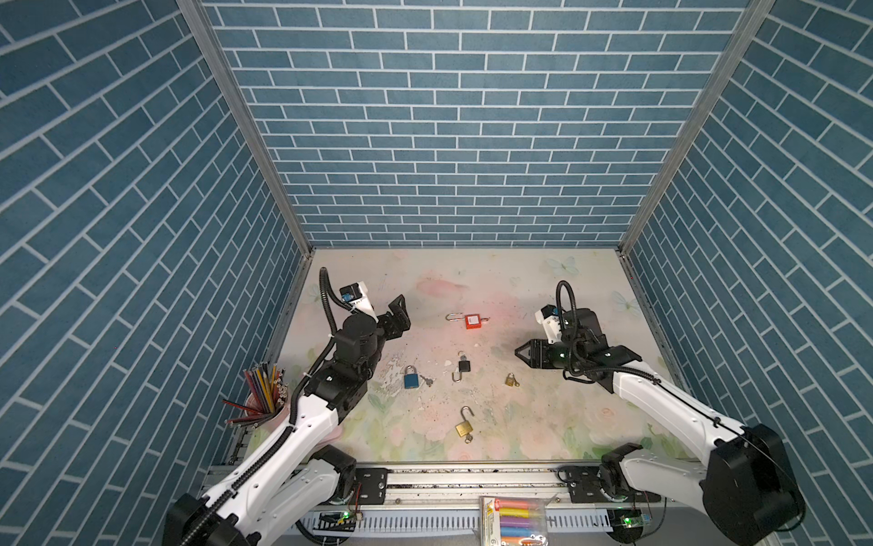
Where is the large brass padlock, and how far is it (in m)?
(464, 429), 0.840 m
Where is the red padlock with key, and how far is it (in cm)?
(472, 322), 101.4 cm
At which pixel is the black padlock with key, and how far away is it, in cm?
(464, 365), 94.3 cm
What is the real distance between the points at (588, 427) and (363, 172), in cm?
95.4
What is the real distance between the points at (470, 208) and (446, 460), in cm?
75.6
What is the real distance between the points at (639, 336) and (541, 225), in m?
0.48
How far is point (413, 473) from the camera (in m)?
0.78
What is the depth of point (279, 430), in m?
0.48
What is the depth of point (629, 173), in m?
1.04
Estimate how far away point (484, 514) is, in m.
0.70
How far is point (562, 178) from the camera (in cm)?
105.0
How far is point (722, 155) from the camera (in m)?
0.83
